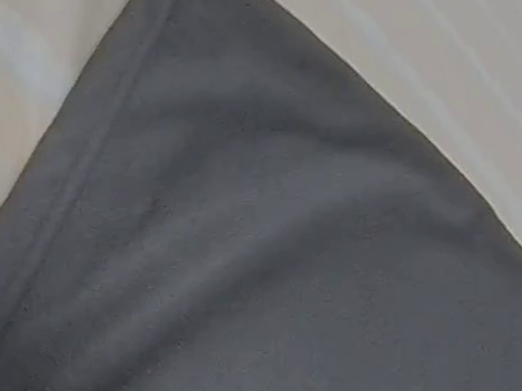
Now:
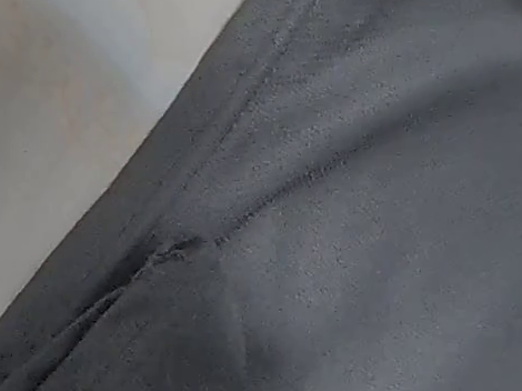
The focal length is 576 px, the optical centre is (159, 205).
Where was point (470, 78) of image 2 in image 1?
[284, 240]
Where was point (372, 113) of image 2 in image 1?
[165, 311]
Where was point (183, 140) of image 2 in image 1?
out of view
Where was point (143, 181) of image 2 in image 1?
out of view
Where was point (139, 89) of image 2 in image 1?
out of view
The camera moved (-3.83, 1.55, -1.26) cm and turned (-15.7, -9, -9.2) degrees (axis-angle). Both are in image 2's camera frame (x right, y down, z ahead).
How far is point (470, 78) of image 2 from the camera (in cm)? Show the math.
Same point in image 1: (284, 240)
Lens distortion: too large to triangulate
Depth ~ 18.2 cm
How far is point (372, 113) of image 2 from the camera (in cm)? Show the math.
Same point in image 1: (165, 311)
Lens distortion: too large to triangulate
Depth ~ 16.2 cm
